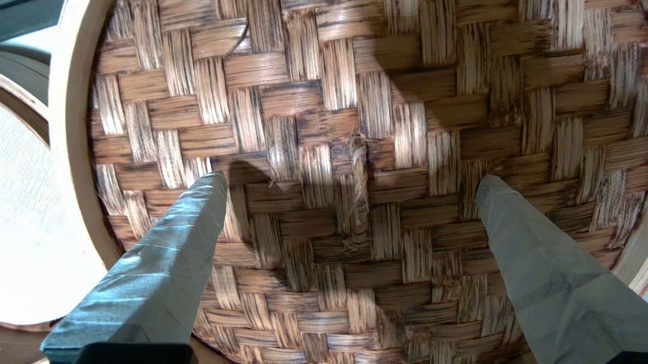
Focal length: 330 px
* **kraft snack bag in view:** No.
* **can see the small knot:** Yes.
